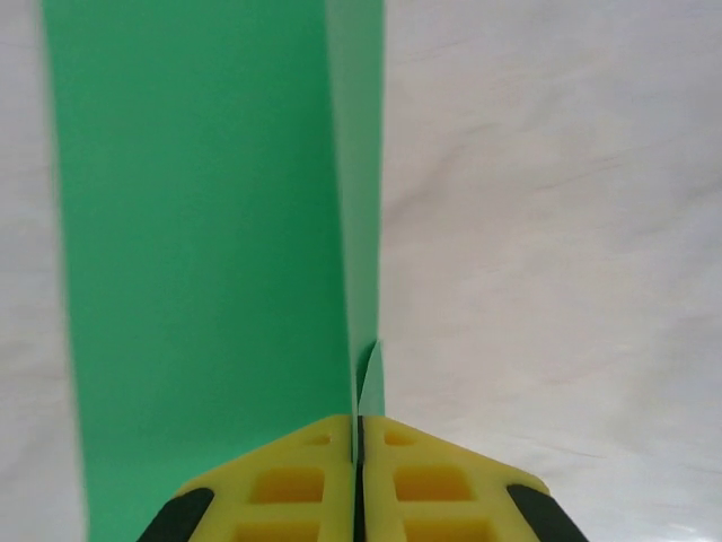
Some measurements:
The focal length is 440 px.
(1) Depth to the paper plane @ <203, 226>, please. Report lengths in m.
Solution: 0.276 metres
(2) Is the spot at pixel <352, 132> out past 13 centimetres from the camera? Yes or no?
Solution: yes
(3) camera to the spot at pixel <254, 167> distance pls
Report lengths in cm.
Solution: 27.1 centimetres
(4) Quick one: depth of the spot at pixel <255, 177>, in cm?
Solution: 27.1 centimetres
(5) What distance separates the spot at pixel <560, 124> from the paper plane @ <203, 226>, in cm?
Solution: 25.2 centimetres
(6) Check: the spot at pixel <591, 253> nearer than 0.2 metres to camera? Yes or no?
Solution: no
